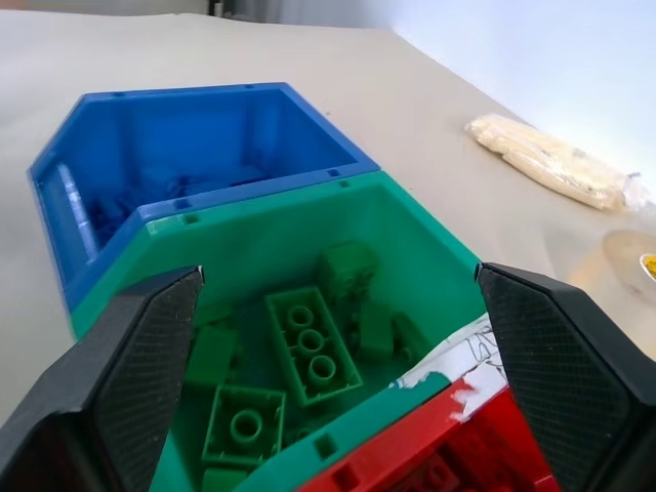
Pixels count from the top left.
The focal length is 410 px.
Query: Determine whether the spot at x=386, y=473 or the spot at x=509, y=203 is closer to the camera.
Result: The spot at x=386, y=473 is in front.
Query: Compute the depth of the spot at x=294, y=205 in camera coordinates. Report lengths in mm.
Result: 196 millimetres from the camera.
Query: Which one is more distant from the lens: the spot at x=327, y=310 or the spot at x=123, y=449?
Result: Probably the spot at x=327, y=310.
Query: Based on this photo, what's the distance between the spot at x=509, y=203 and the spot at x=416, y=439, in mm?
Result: 345 millimetres
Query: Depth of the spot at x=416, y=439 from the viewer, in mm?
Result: The spot at x=416, y=439 sits about 123 millimetres away.
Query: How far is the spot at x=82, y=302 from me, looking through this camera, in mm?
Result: Depth: 166 millimetres.
